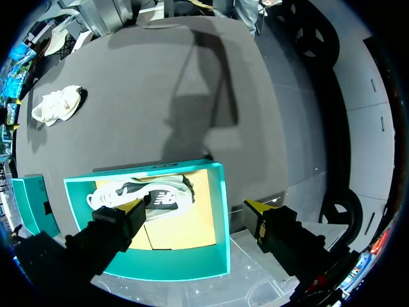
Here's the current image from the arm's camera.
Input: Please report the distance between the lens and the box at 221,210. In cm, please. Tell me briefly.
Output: Maybe 26.1 cm.
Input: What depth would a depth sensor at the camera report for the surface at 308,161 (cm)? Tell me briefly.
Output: About 131.4 cm.
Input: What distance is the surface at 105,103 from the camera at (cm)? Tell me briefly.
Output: The surface at 105,103 sits about 33.6 cm away.
